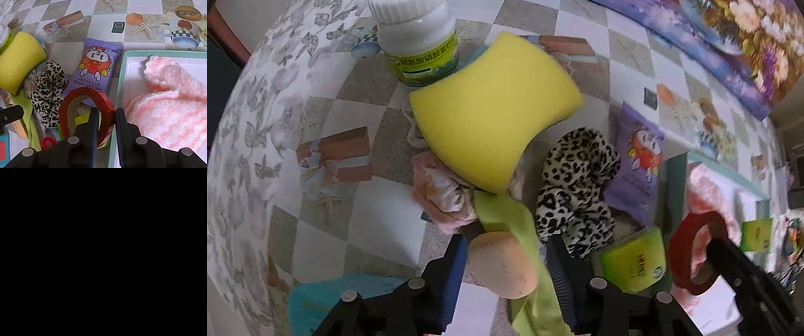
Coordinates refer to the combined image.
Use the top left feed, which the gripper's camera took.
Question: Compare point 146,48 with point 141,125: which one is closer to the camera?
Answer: That's point 141,125.

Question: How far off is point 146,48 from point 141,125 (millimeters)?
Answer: It comes to 129 millimetres.

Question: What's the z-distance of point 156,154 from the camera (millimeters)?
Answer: Roughly 68 millimetres from the viewpoint.

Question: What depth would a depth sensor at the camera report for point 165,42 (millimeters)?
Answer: Approximately 212 millimetres.

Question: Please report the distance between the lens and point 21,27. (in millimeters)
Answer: 320 millimetres or so.

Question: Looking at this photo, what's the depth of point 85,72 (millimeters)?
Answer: Approximately 209 millimetres.

